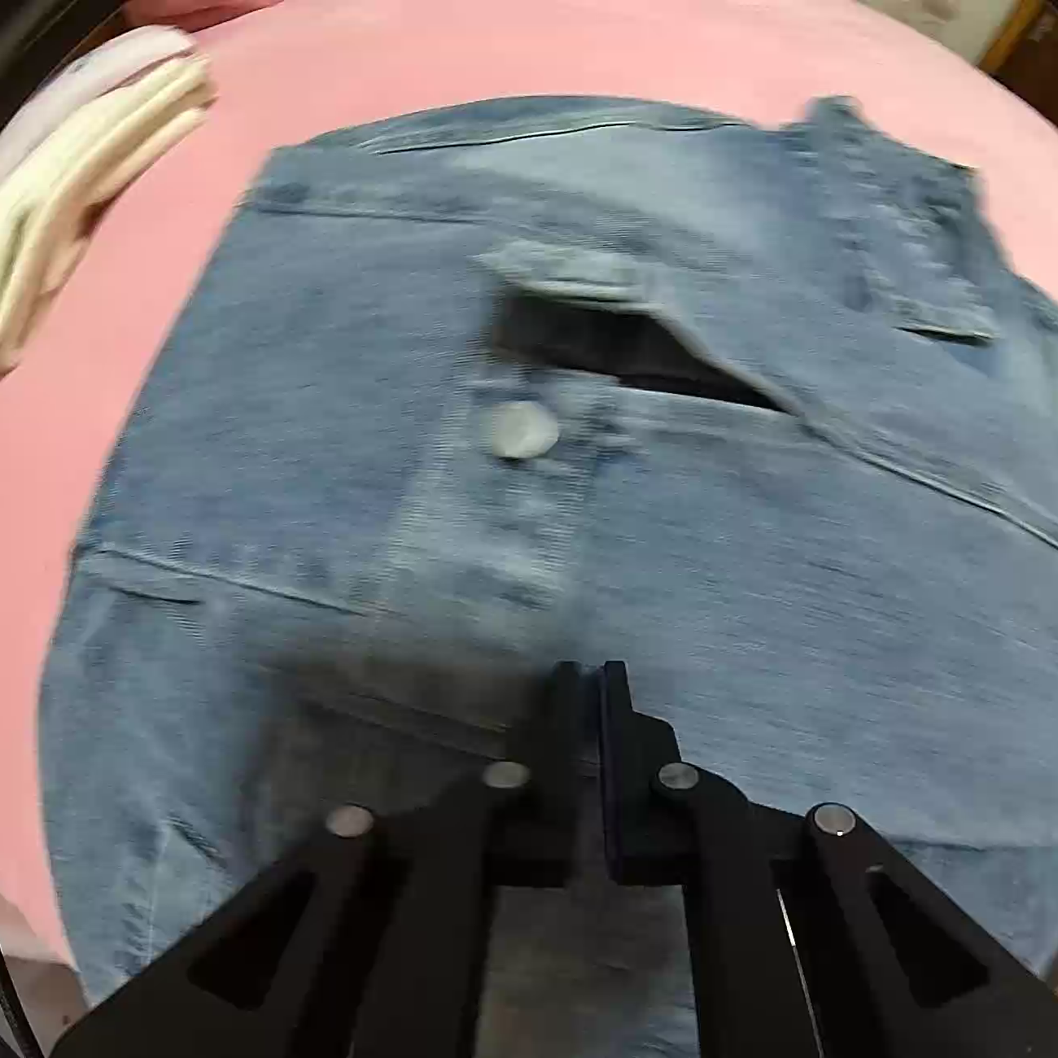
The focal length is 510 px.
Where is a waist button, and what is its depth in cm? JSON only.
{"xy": [519, 432], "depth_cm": 13.3}
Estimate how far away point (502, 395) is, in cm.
13.6
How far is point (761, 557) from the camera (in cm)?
12.9
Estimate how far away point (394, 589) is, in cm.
12.3
